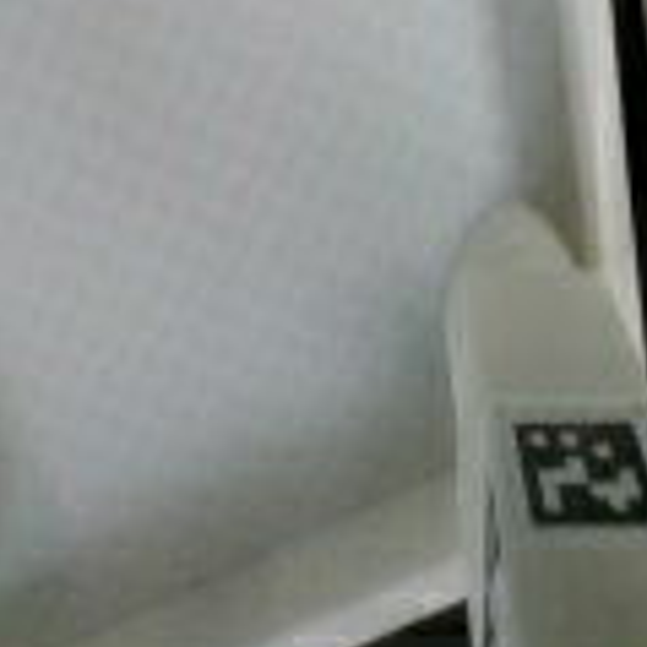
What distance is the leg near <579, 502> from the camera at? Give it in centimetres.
12.3 cm
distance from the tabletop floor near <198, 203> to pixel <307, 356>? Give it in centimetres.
3.3 cm
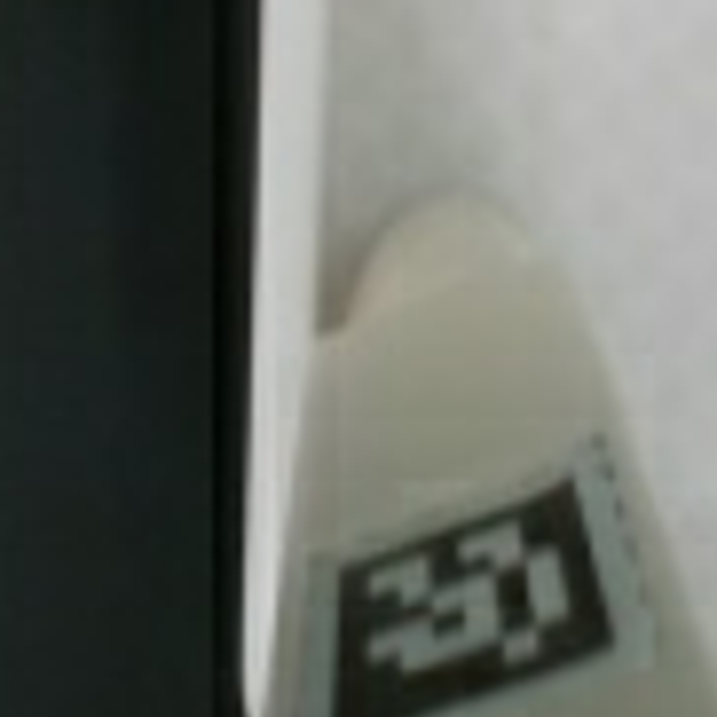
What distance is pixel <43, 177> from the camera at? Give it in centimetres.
17.2 cm
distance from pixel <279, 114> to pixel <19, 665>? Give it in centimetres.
7.0 cm
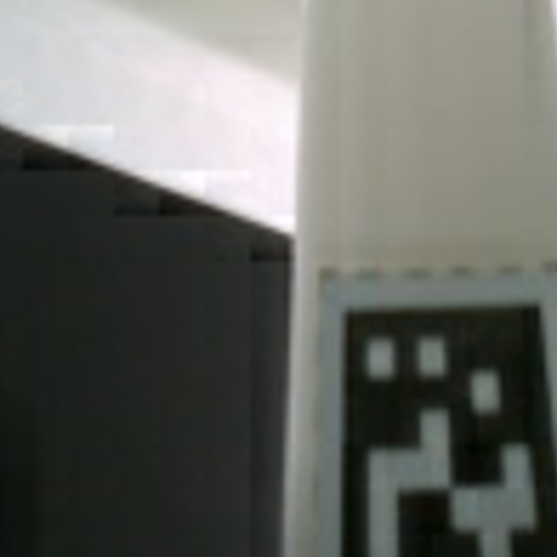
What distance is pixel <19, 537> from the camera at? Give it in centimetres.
32.7 cm
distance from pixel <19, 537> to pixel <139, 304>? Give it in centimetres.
9.3 cm
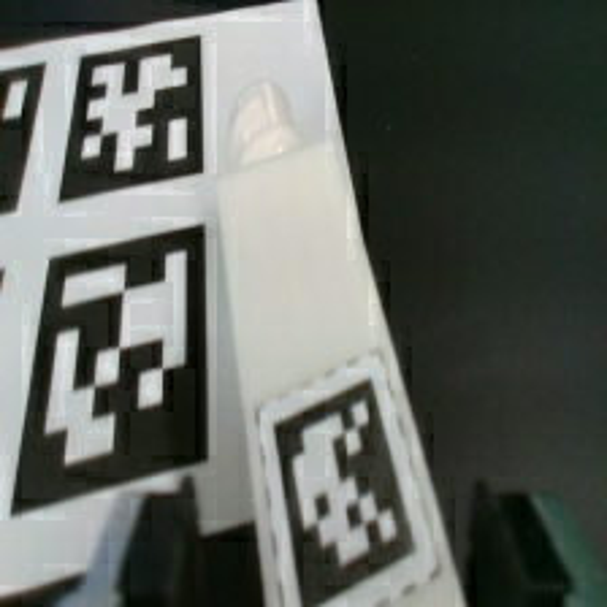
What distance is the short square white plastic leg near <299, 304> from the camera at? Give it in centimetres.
8.8 cm
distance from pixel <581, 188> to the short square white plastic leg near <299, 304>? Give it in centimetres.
11.0 cm
